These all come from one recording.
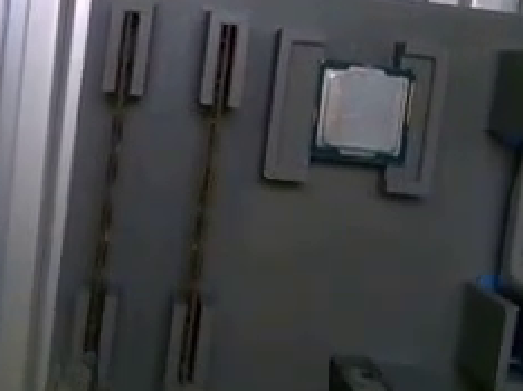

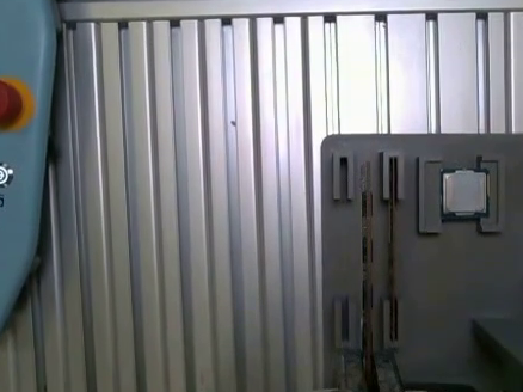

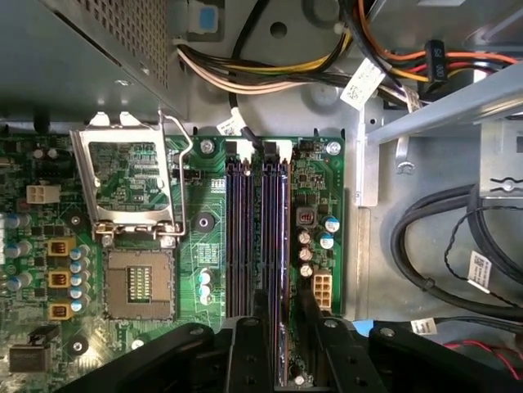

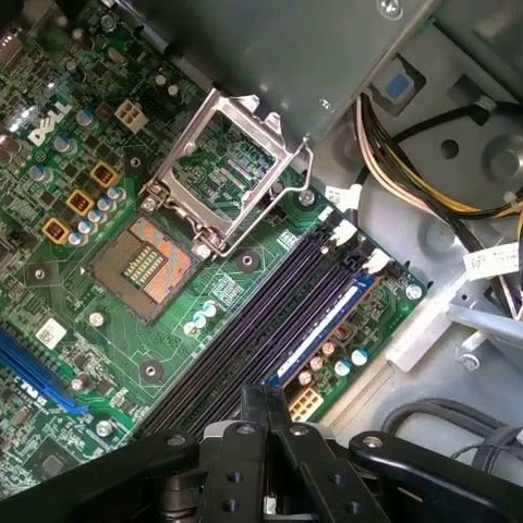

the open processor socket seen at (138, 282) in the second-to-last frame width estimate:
3.9 cm.
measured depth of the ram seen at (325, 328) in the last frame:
19.2 cm.
